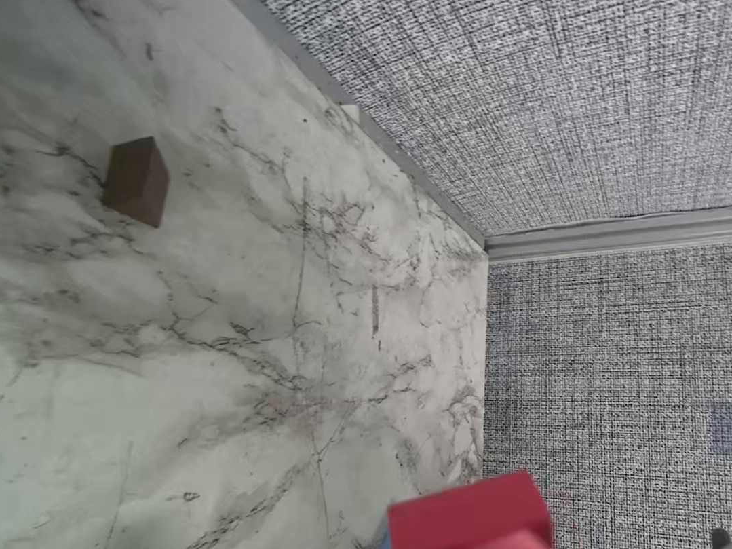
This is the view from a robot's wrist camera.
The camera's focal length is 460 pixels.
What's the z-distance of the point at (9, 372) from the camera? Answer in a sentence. The point at (9, 372) sits about 22.4 cm away.
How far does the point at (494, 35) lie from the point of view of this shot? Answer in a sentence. It's roughly 38.3 cm from the lens.
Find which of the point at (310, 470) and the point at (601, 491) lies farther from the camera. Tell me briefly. Looks like the point at (601, 491).
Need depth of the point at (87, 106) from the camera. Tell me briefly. Depth: 26.2 cm.
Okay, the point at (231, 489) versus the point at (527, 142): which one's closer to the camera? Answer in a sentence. It's the point at (231, 489).
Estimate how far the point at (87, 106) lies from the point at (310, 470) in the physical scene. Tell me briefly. roughly 23.6 cm
